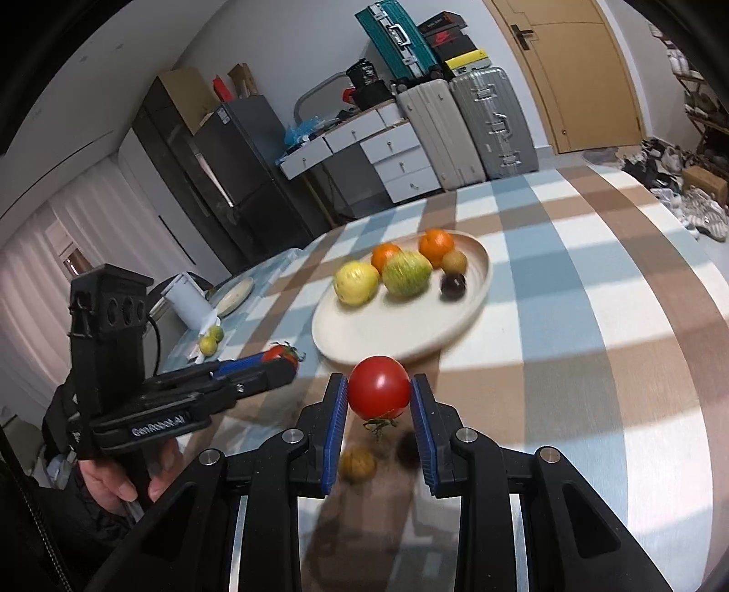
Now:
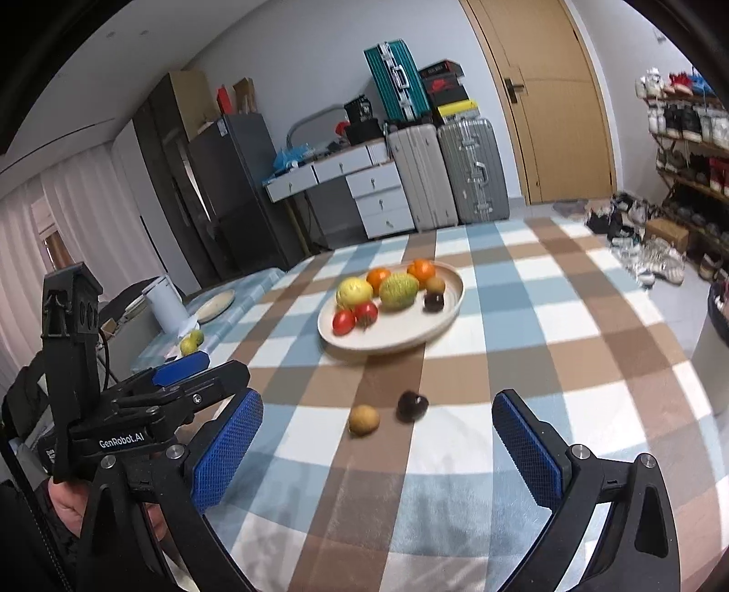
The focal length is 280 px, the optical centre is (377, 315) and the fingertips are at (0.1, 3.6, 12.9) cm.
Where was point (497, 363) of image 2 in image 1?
[537, 380]
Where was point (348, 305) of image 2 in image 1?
[349, 297]
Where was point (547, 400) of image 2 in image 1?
[603, 444]
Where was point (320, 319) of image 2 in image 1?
[315, 319]
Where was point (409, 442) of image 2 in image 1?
[410, 498]
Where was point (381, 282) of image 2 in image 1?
[385, 264]
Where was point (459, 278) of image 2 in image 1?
[484, 251]
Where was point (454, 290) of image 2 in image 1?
[479, 267]
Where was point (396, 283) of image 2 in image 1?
[399, 265]
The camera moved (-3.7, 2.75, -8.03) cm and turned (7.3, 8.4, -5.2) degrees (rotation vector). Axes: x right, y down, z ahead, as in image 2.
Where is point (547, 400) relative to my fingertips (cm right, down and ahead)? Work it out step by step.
In image 1: (603, 444)
Lens distortion: too large to triangulate
Depth by eye ≈ 19.4 cm
Right of the camera ≈ 14.2 cm
Down from the camera ≈ 7.2 cm
Offset = (right, down, depth) - fingertips = (14.2, 7.2, 19.4) - (0.1, 3.6, 12.9) = (14.1, 3.6, 6.5) cm
Between the fingers? no
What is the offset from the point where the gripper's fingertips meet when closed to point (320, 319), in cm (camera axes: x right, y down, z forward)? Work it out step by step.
In image 1: (315, 319)
Lens distortion: small
With the camera's turn undone = (315, 319) rotated by (-7.3, -8.4, 5.2) degrees = (268, 348)
Disparity in x = 268 - 320 = -52 px
Pixels from centre = 268 - 377 = -109 px
Depth = (focal length · move right - pixels from centre · move ahead) / disparity = (280 · (-3.7) - (-109) · (-8.03)) / (-52) = (-1036 - 875.27) / (-52) = -1911.27 / (-52) = 36.8 cm
Right of the camera ≈ -7.7 cm
Down from the camera ≈ 0.6 cm
Offset = (right, down, depth) - fingertips = (-7.7, 0.6, 36.8) - (0.1, 3.6, 12.9) = (-7.8, -3.0, 23.9) cm
Between the fingers? no
